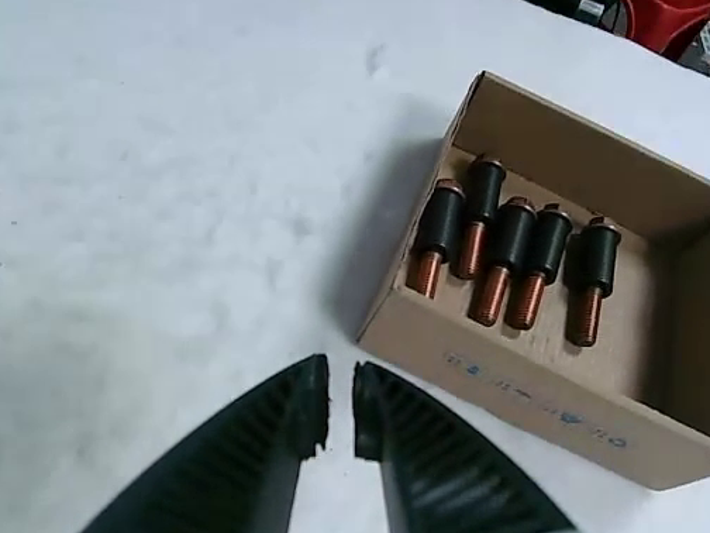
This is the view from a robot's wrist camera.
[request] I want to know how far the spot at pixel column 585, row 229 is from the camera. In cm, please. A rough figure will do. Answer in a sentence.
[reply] From where the picture was taken, the spot at pixel column 585, row 229 is about 33 centimetres away.
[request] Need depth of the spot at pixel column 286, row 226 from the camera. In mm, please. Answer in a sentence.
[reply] The range from the camera to the spot at pixel column 286, row 226 is 304 millimetres.
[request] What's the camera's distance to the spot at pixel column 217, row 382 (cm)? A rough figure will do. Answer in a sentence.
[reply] The spot at pixel column 217, row 382 appears at a camera distance of 26 centimetres.
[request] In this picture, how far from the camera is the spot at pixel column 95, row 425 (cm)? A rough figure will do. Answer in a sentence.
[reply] Along the camera's viewing axis, the spot at pixel column 95, row 425 is 24 centimetres out.
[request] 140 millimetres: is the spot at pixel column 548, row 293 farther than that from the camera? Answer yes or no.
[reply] Yes.
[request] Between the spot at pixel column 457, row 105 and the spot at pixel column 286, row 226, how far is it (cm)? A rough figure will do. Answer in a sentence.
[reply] The distance from the spot at pixel column 286, row 226 to the spot at pixel column 457, row 105 is 14 centimetres.
